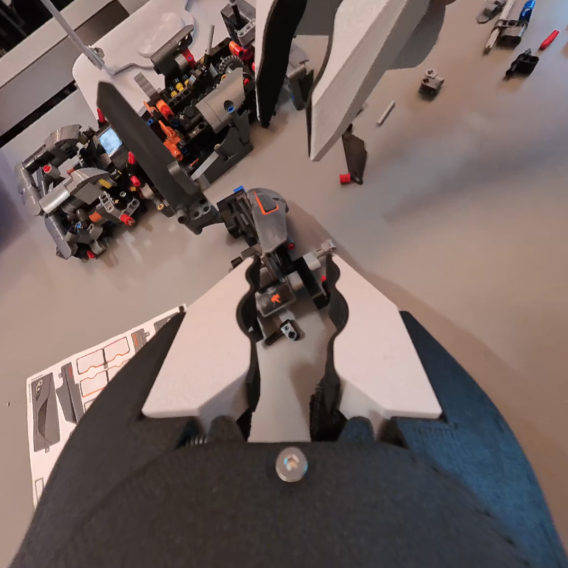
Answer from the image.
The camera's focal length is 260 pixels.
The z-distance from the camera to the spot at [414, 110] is 207 mm.
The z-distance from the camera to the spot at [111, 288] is 237 mm.
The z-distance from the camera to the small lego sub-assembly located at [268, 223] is 150 mm.
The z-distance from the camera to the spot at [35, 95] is 348 mm.
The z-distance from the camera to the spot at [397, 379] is 68 mm.
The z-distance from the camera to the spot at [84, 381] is 218 mm.
